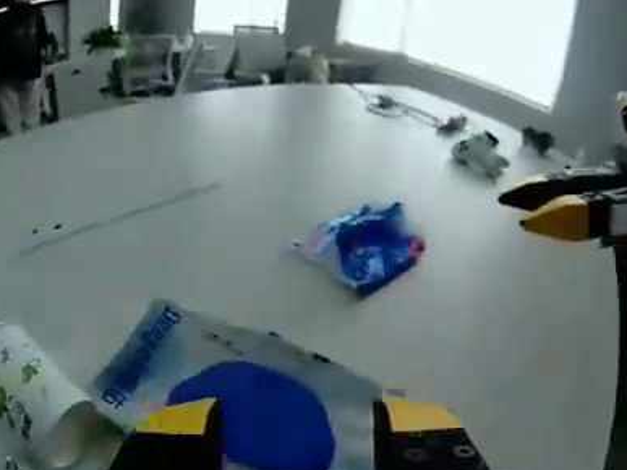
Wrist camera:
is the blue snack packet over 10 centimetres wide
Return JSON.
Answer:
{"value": false}
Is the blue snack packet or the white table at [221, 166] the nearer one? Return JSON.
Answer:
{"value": "blue snack packet"}
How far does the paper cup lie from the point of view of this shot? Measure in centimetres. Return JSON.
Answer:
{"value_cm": 14.2}
